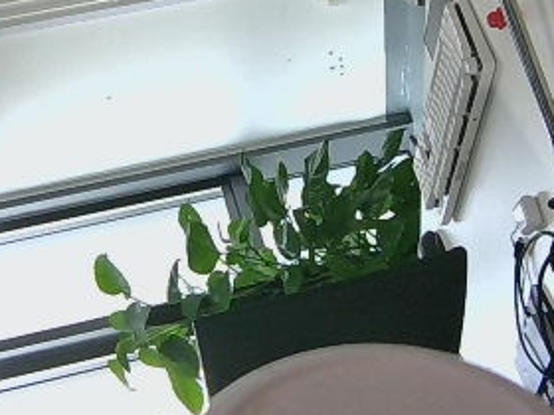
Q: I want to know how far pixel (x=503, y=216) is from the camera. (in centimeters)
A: 128.3 cm.
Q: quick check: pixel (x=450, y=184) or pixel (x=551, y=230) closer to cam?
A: Pixel (x=551, y=230).
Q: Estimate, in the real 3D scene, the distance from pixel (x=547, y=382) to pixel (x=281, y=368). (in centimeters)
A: 112.3 cm.
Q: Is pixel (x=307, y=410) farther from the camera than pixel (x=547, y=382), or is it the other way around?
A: Pixel (x=547, y=382).
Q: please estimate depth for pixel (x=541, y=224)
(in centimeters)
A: 114.2 cm.
